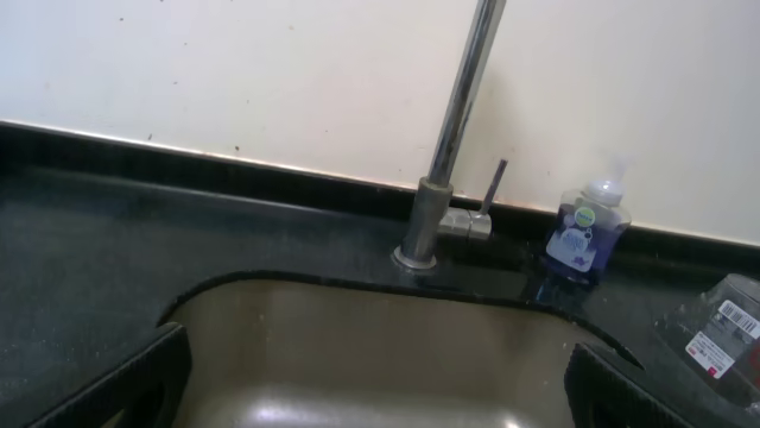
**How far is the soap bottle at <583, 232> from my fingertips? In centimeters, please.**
40.7 centimeters

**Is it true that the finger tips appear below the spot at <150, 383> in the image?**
No

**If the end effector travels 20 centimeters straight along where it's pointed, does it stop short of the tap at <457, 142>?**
Yes

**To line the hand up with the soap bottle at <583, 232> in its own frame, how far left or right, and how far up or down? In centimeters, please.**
22.4 centimeters to the right and 14.7 centimeters down

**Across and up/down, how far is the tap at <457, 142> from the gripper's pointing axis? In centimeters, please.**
7.0 centimeters to the right and 3.8 centimeters down

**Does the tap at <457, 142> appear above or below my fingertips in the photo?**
Above

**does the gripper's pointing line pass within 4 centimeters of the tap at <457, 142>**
No

